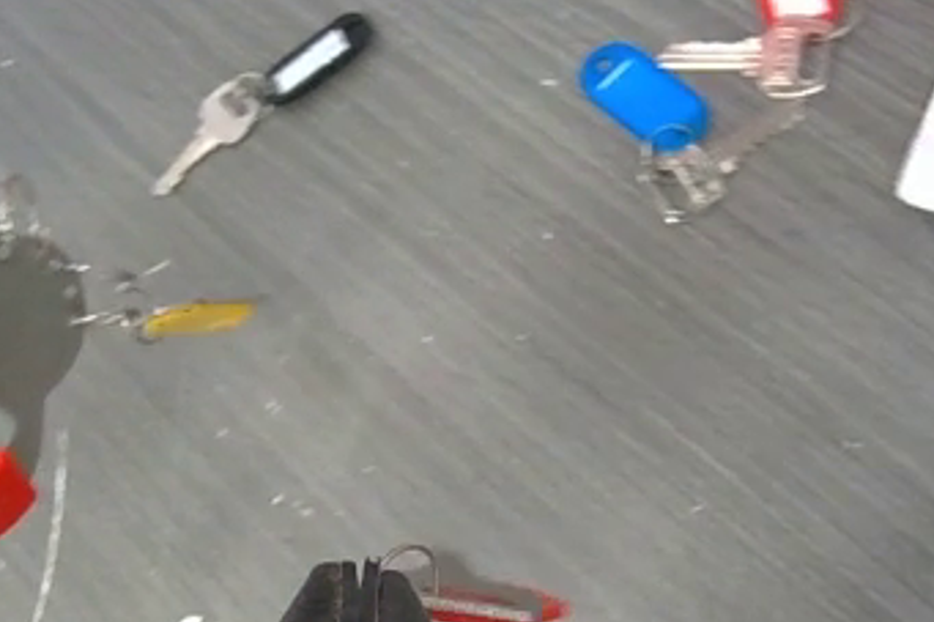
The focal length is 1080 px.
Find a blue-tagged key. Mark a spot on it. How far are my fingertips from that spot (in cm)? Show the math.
Where the fingertips would meet: at (358, 588), depth ≈ 14.9 cm
Blue-tagged key: at (666, 116), depth ≈ 34.1 cm
Forward = object depth − fingertip depth = 34.1 − 14.9 = 19.2 cm
Right of the fingertips ≈ 9.5 cm
Down from the fingertips ≈ -12.7 cm
Distance = √(forward² + right² + down²) = √(19.2² + 9.5² + (-12.7)²) = 24.9 cm
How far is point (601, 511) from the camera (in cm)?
33.9
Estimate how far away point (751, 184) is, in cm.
33.4
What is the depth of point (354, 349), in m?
0.381
